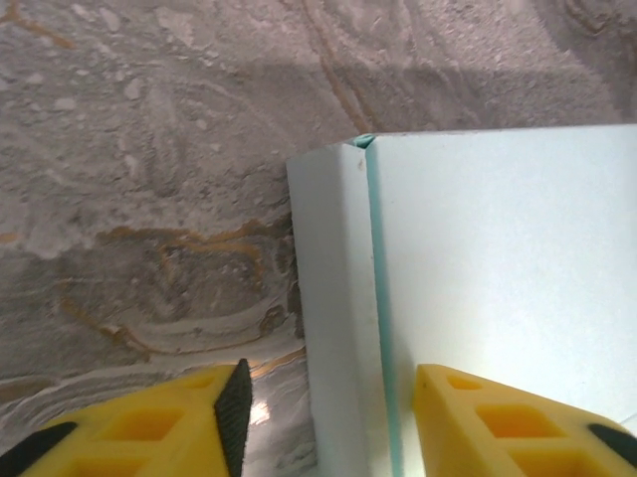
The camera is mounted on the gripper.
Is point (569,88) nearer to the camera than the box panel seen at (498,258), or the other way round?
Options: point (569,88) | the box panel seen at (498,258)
the box panel seen at (498,258)
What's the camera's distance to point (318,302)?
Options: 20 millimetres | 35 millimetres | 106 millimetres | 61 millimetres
106 millimetres
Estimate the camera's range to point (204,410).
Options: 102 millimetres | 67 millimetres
67 millimetres
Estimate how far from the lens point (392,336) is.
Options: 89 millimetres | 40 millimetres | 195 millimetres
89 millimetres
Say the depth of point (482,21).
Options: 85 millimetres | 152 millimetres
152 millimetres
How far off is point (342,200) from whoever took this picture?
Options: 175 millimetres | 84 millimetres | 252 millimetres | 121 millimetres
84 millimetres
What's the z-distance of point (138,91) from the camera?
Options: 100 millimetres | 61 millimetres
100 millimetres
